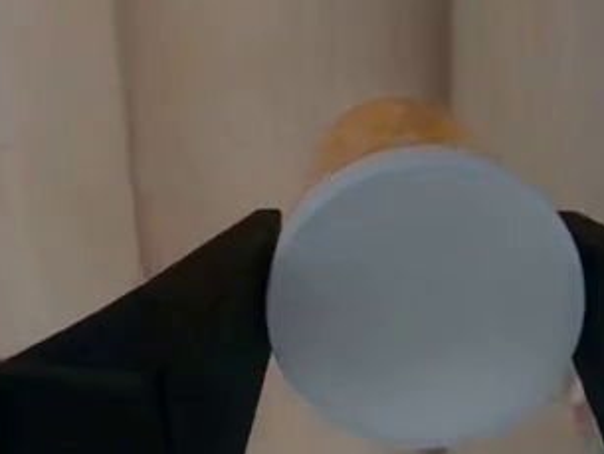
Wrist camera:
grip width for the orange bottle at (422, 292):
0.044 m
